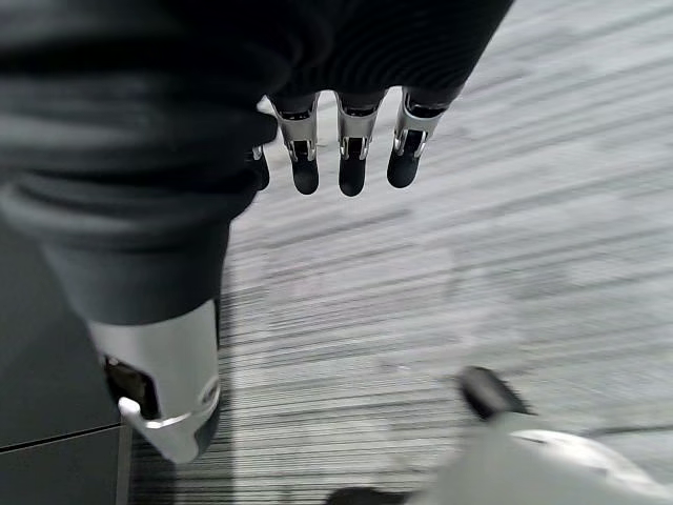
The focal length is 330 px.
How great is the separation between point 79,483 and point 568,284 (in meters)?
0.76

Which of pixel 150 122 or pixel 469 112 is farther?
pixel 469 112

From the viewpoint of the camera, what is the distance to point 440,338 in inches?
23.92

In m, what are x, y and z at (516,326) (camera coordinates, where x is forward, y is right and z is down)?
(0.571, 0.335, 0.102)

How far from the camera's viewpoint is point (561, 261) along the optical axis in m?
0.57

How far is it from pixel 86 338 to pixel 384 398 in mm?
489

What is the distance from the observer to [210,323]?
77mm

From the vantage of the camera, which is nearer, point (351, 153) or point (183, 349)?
point (183, 349)

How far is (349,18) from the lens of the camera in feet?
0.21

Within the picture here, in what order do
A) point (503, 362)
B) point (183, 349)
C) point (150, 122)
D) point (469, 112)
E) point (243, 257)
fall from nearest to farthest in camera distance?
point (150, 122), point (183, 349), point (503, 362), point (469, 112), point (243, 257)

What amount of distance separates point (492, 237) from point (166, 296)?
65.6 centimetres

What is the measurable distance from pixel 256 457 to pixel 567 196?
0.77m

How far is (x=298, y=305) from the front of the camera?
2.371 ft

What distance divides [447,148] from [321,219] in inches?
11.79

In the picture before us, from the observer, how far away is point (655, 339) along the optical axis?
50.5cm

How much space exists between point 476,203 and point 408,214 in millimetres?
127

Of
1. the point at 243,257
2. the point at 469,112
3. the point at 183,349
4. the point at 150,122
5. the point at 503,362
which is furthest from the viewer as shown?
the point at 243,257

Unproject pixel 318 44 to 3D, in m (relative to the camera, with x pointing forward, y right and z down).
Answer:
(0.064, -0.001, -0.042)

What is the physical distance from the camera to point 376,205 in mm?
711

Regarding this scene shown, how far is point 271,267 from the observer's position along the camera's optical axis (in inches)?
30.33

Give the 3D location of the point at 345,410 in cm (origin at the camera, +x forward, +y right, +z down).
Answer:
(64.3, 4.7, 27.7)

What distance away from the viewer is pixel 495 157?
0.65 meters

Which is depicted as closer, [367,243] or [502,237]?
[502,237]
